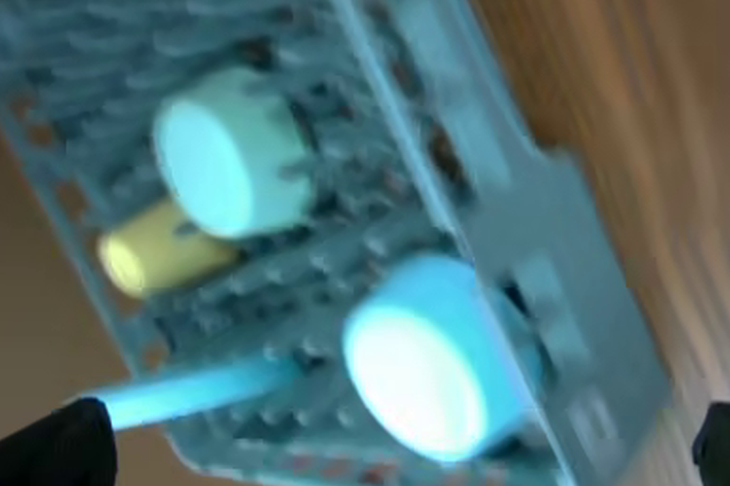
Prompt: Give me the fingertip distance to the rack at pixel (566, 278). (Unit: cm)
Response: 22.4 cm

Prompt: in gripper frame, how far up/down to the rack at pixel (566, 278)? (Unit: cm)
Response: 9.0 cm down

